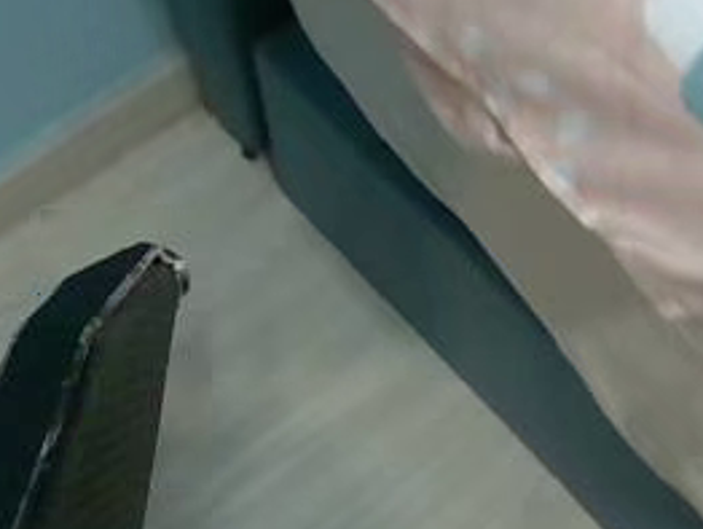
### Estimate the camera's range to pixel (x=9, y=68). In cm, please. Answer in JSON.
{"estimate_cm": 80.5}

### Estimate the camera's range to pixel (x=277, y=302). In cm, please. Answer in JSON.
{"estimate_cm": 88.8}

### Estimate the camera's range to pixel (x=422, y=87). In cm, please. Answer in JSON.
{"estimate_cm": 45.8}

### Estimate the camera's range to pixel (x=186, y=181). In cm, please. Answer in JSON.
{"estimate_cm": 94.5}

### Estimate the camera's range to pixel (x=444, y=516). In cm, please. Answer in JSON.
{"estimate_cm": 81.5}

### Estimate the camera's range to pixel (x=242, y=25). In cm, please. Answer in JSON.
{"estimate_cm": 76.1}

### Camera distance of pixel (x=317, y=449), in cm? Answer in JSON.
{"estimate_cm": 83.6}

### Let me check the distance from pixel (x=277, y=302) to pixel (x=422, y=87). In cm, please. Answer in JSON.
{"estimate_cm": 45.0}

